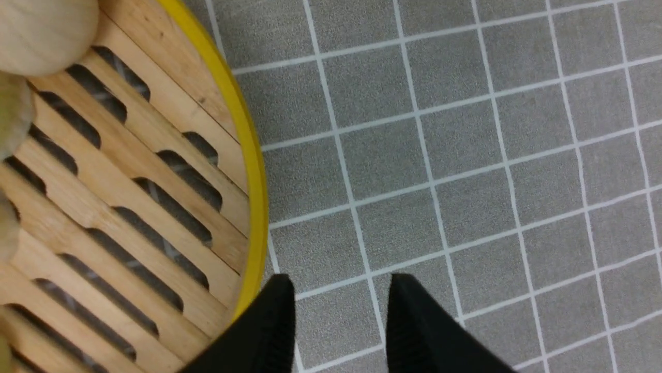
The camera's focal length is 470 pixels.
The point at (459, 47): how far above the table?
0.0 cm

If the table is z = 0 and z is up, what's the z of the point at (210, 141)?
2.6 cm

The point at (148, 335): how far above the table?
2.6 cm

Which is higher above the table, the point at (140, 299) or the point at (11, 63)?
the point at (11, 63)

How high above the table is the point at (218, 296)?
2.8 cm

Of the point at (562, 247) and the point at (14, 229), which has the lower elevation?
the point at (562, 247)

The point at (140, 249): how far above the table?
2.5 cm

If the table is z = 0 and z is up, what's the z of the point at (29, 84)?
2.3 cm

